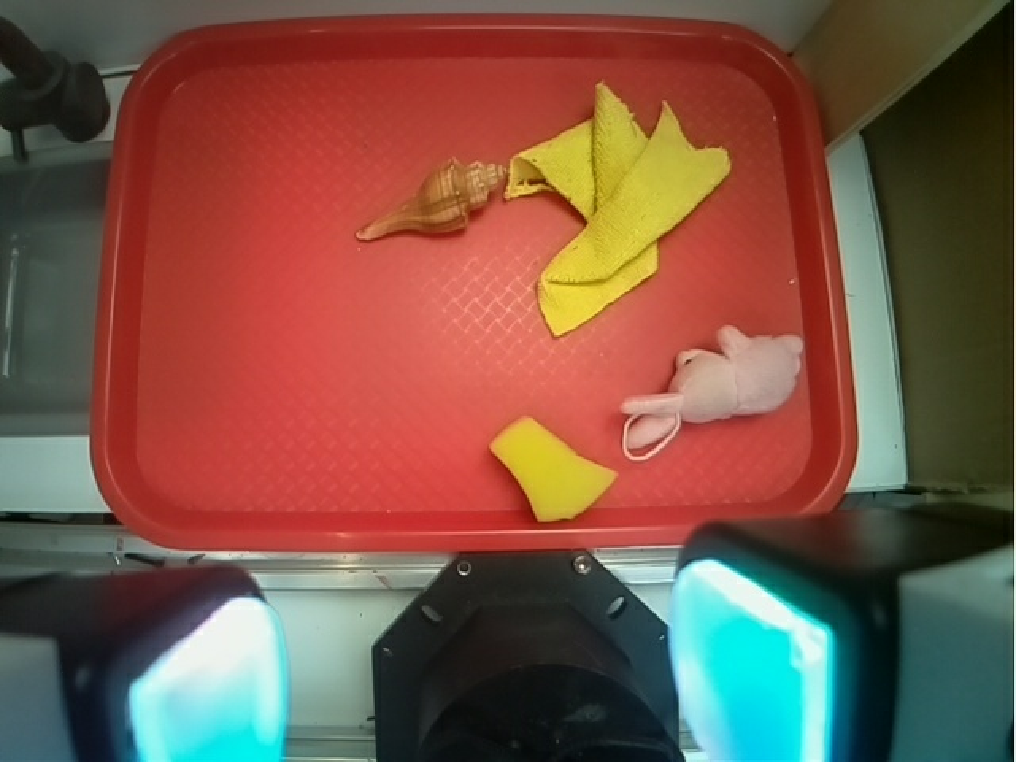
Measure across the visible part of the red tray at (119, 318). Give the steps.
True span ~ 39.8 cm
Edge pixels: (100, 283), (840, 283)
Span in pixels = 840 - 100 = 740 px
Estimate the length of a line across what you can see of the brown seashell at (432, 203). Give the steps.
True span ~ 2.9 cm
Edge pixels: (419, 186), (454, 231)
Span in pixels = sqrt((454 - 419)**2 + (231 - 186)**2) = 57 px
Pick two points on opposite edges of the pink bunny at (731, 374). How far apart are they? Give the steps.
True span ~ 10.6 cm
Edge pixels: (620, 412), (804, 350)
Span in pixels = sqrt((804 - 620)**2 + (412 - 350)**2) = 194 px
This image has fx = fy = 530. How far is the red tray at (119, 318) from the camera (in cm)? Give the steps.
Distance from the camera = focal length * true span / span in pixels = 530 * 39.8 / 740 = 28.5 cm
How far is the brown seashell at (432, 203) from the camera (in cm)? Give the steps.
Distance from the camera = focal length * true span / span in pixels = 530 * 2.9 / 57 = 27.0 cm
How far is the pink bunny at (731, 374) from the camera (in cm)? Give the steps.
Distance from the camera = focal length * true span / span in pixels = 530 * 10.6 / 194 = 29.0 cm
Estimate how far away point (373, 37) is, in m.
0.280
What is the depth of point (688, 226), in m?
0.295
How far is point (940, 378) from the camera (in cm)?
27.4
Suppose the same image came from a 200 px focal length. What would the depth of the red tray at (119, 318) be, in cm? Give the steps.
Distance from the camera = focal length * true span / span in pixels = 200 * 39.8 / 740 = 10.8 cm
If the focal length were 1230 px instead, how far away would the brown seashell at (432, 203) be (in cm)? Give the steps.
Distance from the camera = focal length * true span / span in pixels = 1230 * 2.9 / 57 = 62.6 cm
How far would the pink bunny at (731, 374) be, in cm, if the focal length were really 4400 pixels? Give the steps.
Distance from the camera = focal length * true span / span in pixels = 4400 * 10.6 / 194 = 240.4 cm
